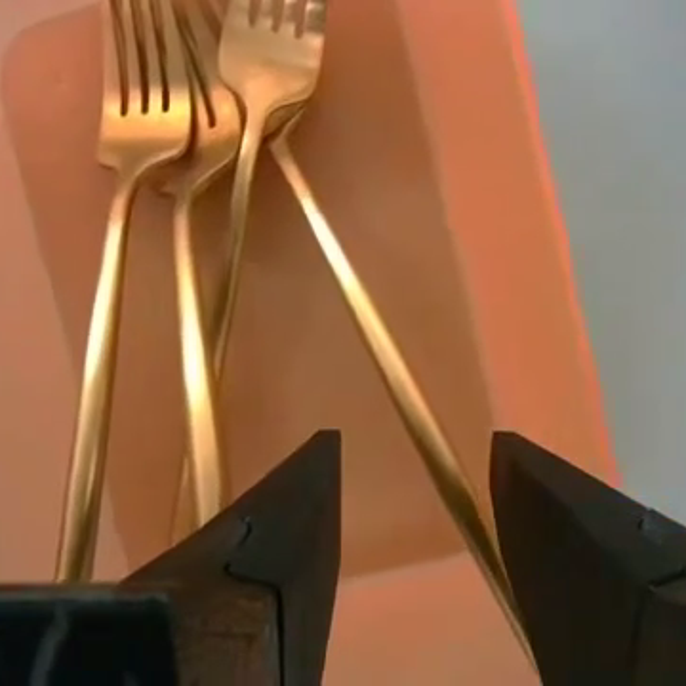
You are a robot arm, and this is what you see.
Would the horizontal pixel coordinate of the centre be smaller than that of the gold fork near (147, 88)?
no
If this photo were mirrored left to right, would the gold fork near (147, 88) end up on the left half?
no
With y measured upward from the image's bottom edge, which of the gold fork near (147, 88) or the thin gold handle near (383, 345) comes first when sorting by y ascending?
the thin gold handle
